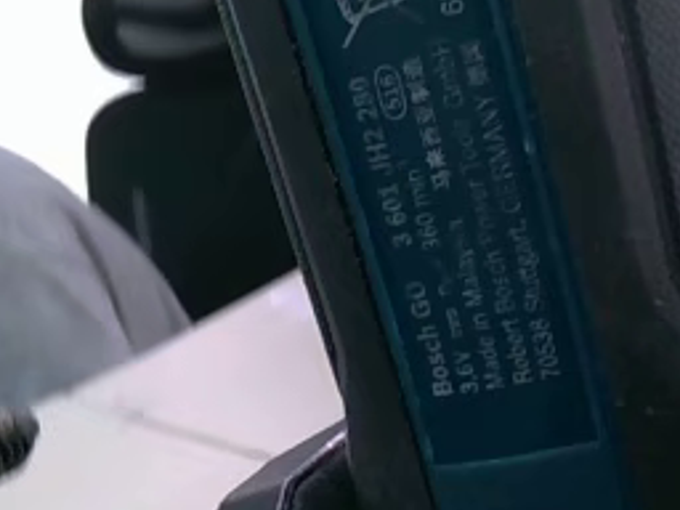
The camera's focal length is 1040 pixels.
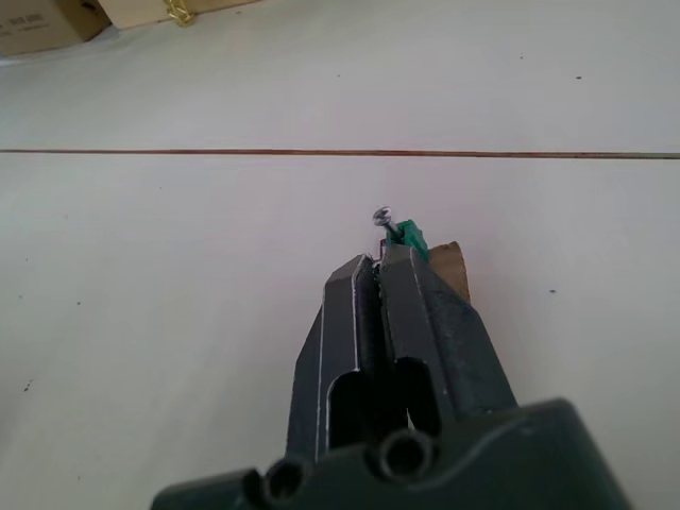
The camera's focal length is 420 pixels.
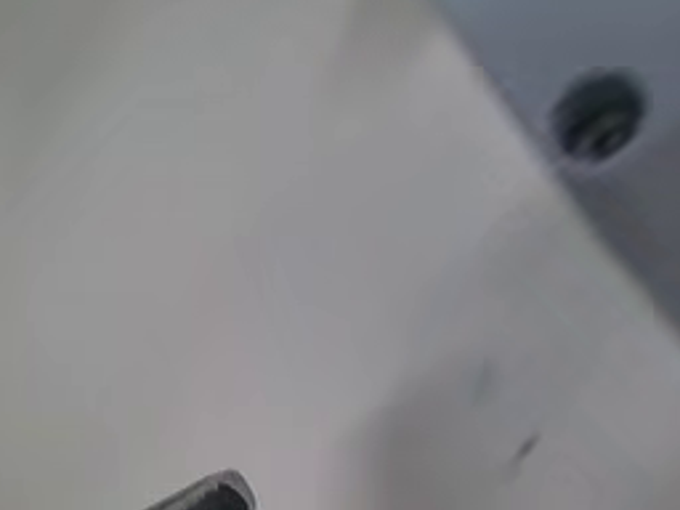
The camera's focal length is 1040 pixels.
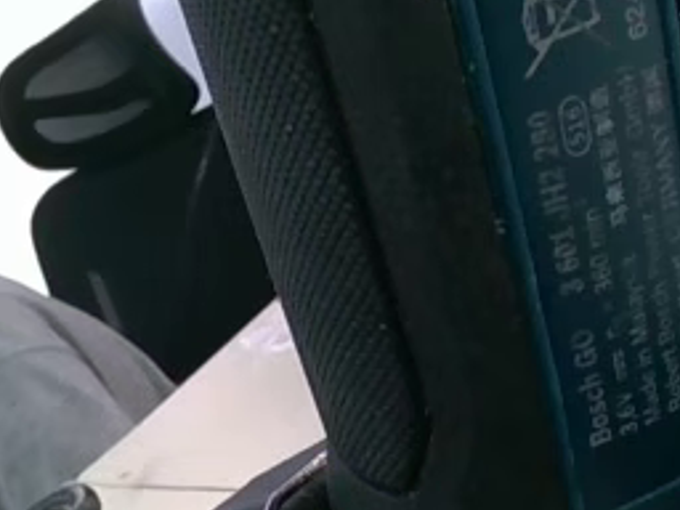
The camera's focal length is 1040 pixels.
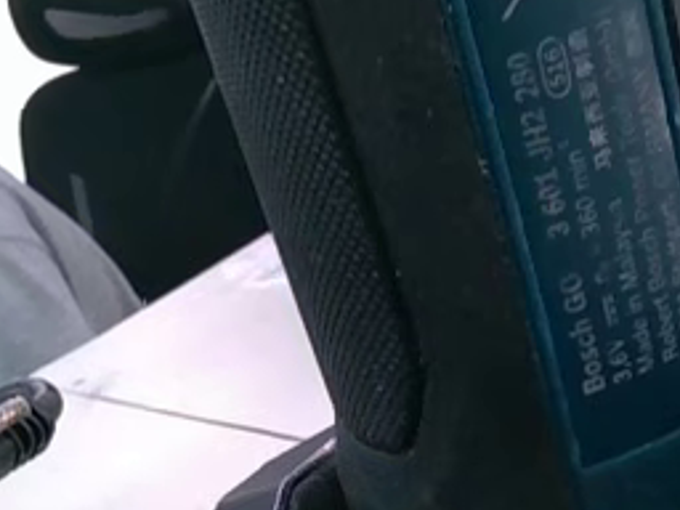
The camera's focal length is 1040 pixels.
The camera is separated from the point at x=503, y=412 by 2.6 inches.
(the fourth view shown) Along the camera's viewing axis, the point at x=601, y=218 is 2.4 inches out.
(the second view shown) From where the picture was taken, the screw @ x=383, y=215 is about 4.3 inches away.
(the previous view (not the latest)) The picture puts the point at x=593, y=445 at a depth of 2.5 inches.
